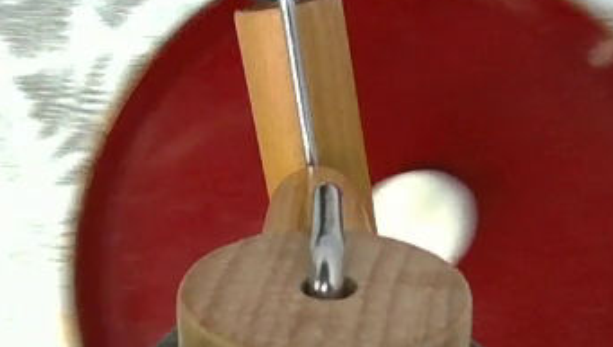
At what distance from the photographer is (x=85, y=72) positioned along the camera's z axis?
1.353 ft

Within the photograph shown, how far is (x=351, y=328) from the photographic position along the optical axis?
0.269 feet

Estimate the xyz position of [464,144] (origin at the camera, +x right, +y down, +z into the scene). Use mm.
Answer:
(77, -14, 377)

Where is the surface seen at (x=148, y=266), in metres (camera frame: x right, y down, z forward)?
(-0.079, 0.047, 0.393)

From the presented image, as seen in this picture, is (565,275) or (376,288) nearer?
(376,288)

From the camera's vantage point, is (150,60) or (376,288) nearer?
(376,288)

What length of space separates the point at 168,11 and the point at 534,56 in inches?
7.39

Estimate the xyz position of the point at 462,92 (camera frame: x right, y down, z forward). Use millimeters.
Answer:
(77, -39, 380)

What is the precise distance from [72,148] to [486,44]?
21.7 centimetres

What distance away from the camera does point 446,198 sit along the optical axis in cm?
35.9

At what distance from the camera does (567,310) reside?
0.359 metres

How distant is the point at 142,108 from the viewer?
38.9 cm

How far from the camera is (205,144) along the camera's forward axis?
0.396 meters

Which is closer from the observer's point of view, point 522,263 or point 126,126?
point 522,263

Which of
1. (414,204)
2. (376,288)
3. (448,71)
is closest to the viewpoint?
(376,288)

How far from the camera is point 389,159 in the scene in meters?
0.381

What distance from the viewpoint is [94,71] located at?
412 millimetres

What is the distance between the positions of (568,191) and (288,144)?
20.1 centimetres

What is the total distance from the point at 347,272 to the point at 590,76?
0.312m

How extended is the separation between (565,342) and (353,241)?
287 millimetres

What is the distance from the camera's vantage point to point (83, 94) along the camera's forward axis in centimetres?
41.1

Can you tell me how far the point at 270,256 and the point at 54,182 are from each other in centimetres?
33.3

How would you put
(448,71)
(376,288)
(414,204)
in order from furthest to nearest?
1. (448,71)
2. (414,204)
3. (376,288)
